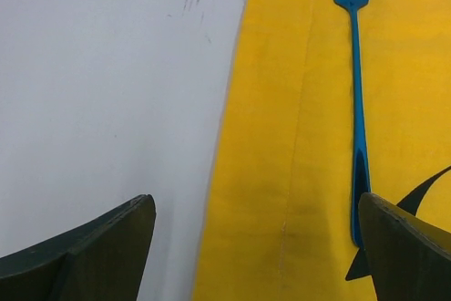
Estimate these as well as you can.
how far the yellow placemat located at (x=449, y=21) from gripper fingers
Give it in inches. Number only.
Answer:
7.2
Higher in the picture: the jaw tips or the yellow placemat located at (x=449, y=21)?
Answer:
the yellow placemat located at (x=449, y=21)
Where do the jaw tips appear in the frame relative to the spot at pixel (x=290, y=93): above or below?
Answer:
below
